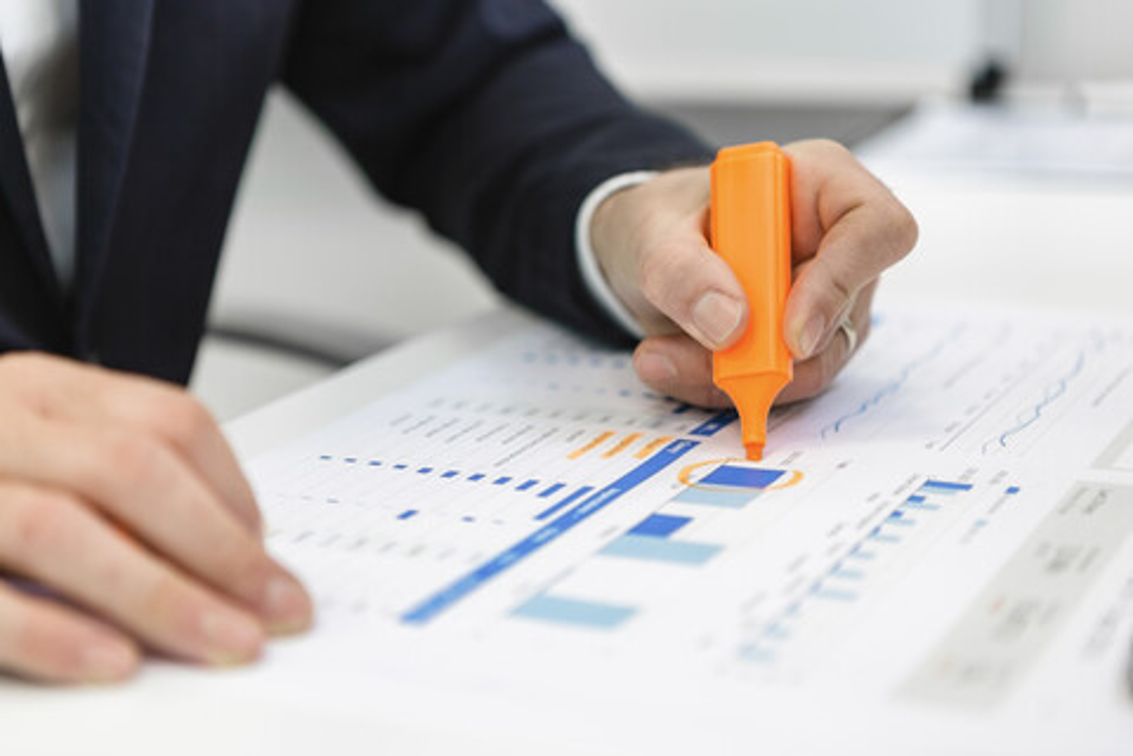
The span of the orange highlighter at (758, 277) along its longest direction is 10.2 centimeters.
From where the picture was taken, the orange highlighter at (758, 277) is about 72.8 centimeters away.
